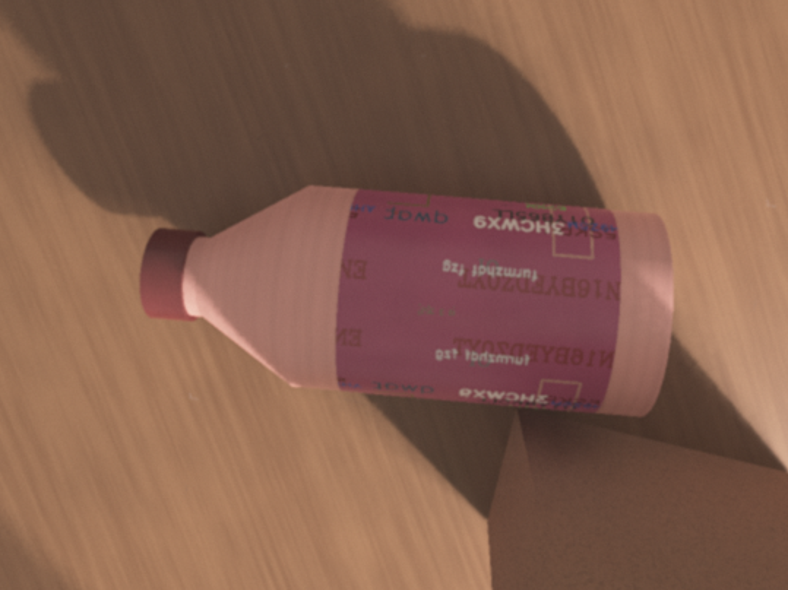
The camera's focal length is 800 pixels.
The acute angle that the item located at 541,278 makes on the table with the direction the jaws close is 5°.
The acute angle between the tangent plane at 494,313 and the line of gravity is 87°.
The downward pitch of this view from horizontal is 79°.
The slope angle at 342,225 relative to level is 44°.
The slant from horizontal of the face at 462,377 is 35°.
